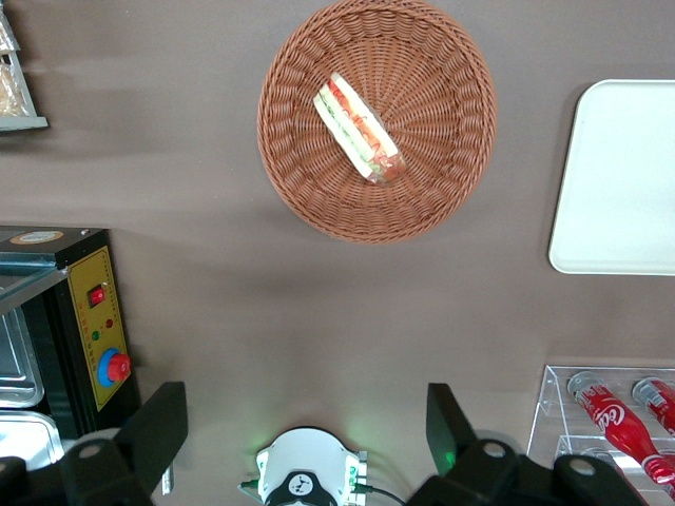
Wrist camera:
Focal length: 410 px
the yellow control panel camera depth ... 59 cm
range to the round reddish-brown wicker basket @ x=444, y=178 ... 55 cm
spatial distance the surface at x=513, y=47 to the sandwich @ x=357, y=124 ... 24 cm
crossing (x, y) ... not in this picture
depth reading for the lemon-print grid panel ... no lemon-print grid panel in view
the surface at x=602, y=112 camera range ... 53 cm
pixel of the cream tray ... x=621, y=178
